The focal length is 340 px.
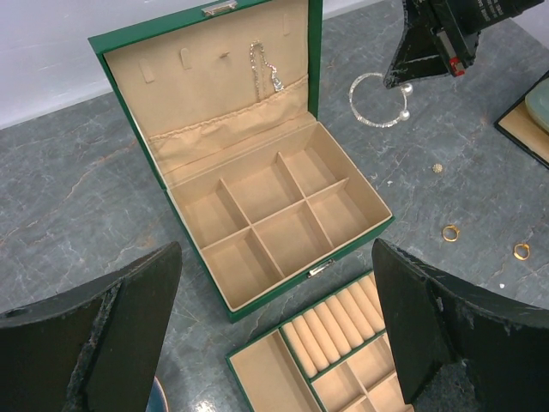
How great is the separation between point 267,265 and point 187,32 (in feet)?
0.90

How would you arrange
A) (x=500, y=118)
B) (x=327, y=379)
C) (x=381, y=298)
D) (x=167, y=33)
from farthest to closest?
(x=500, y=118) → (x=327, y=379) → (x=167, y=33) → (x=381, y=298)

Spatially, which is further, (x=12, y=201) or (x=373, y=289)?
(x=12, y=201)

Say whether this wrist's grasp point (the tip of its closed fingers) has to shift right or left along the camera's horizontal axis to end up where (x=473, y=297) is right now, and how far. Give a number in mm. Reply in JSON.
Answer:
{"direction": "right", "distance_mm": 50}

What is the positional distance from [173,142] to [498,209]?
0.47 meters

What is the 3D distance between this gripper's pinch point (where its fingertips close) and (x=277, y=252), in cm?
28.8

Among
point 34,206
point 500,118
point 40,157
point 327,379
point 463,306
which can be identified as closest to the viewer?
point 463,306

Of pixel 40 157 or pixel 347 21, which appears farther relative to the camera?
pixel 347 21

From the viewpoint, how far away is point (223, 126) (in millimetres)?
401

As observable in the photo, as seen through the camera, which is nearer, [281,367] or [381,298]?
[381,298]

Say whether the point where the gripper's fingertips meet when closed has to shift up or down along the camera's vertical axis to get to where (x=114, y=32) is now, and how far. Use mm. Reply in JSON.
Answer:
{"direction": "up", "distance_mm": 169}

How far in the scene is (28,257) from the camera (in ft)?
1.35

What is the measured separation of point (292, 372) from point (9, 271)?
35.8 centimetres

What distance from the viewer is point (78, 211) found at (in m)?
0.44

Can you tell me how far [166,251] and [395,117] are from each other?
0.52 meters

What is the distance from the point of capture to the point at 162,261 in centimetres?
12.6

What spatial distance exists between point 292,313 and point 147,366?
313 millimetres

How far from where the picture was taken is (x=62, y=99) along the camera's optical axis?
0.52m

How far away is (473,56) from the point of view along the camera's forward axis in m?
0.31

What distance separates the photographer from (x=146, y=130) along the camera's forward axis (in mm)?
361

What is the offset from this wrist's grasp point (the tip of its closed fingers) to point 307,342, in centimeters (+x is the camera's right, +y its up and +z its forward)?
(3.3, -13.5, 23.0)

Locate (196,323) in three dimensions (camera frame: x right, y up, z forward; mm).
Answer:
(-98, -137, 396)

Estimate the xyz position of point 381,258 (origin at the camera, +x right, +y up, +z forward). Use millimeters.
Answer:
(42, -21, 138)

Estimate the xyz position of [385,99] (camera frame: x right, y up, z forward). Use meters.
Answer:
(0.182, 0.184, 0.576)

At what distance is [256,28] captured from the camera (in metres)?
0.35

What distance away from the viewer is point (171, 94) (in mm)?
349

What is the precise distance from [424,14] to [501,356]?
321mm
